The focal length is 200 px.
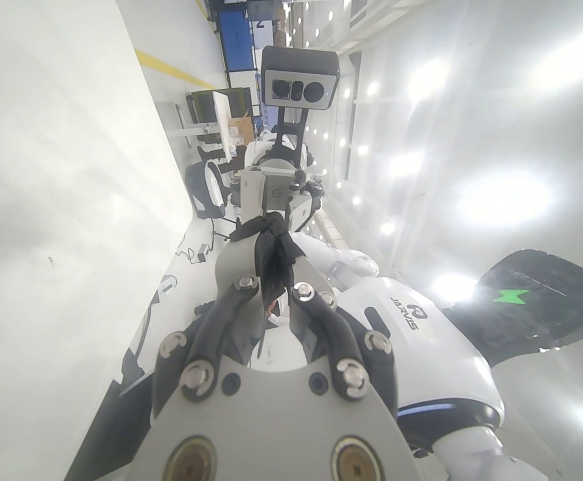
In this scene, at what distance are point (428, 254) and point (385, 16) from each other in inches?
217.73

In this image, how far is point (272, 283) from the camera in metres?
0.125

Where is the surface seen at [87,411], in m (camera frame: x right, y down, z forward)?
(-0.277, 0.248, 0.292)

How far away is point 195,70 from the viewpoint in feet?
11.334

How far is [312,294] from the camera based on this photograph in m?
0.090

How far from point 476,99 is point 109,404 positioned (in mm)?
5518

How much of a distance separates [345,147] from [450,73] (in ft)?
9.976

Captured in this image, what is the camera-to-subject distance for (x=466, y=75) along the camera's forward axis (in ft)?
11.530

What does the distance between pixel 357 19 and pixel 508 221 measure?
5.935 meters

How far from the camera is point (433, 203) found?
4.265m

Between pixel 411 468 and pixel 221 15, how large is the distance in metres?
7.247

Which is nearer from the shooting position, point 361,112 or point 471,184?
point 471,184

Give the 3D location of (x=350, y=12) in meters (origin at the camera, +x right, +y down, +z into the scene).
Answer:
(1.816, -5.860, 5.251)

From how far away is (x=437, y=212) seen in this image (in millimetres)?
4223

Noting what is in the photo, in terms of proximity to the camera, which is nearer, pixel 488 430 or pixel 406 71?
pixel 488 430

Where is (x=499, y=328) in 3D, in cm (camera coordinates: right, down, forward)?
(43.9, 18.0, 40.6)

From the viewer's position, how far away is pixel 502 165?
10.496ft

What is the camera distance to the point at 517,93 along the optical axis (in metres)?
2.968

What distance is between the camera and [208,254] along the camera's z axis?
117.63 inches

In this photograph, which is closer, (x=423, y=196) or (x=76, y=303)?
(x=76, y=303)

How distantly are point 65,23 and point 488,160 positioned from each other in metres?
4.932

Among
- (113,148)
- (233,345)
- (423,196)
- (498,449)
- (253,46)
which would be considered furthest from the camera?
(253,46)

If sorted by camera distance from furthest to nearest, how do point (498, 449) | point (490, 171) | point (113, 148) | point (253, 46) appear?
point (253, 46)
point (490, 171)
point (113, 148)
point (498, 449)
